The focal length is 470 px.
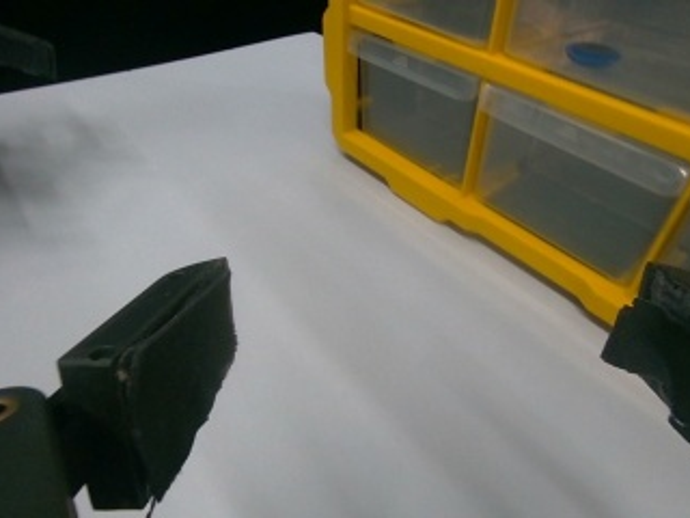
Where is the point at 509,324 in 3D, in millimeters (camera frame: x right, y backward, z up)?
(95, -263, -38)

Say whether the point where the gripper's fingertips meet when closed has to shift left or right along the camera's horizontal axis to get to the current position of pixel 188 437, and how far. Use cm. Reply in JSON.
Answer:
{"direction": "left", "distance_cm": 4.3}

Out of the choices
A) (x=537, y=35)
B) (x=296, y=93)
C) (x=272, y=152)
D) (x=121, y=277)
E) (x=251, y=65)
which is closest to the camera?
(x=537, y=35)

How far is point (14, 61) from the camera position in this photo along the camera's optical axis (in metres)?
0.341

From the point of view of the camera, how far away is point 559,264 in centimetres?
26.6

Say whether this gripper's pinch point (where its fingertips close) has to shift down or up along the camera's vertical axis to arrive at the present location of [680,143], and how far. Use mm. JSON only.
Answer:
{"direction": "up", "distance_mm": 56}

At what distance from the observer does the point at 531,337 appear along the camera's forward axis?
0.838 ft

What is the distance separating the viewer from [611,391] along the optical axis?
9.01 inches

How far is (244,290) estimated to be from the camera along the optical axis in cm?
28.7

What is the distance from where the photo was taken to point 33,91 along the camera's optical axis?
497 millimetres

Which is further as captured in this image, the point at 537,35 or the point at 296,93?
the point at 296,93

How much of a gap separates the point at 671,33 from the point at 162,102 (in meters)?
0.438

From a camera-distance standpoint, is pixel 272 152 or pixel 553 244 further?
pixel 272 152

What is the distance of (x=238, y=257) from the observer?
309 mm

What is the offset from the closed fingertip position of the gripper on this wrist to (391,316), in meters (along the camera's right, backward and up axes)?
(0.009, -0.158, -0.027)

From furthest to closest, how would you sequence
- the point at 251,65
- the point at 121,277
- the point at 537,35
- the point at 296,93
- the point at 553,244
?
the point at 251,65 > the point at 296,93 > the point at 121,277 > the point at 553,244 > the point at 537,35

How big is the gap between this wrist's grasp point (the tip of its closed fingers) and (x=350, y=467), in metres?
0.129

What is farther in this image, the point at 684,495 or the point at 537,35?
the point at 537,35

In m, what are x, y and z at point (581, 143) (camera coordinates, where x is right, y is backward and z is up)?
(0.117, -0.222, 0.057)

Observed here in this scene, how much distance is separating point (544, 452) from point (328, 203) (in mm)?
218

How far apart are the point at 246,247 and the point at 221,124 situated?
0.181m

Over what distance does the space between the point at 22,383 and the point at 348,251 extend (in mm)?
187

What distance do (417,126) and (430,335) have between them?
152 mm

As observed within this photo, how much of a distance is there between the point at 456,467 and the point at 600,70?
19.4cm

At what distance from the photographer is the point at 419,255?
307 mm

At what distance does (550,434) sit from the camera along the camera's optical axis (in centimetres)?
21.3

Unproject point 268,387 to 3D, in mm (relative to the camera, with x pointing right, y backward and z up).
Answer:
(-38, -238, -64)
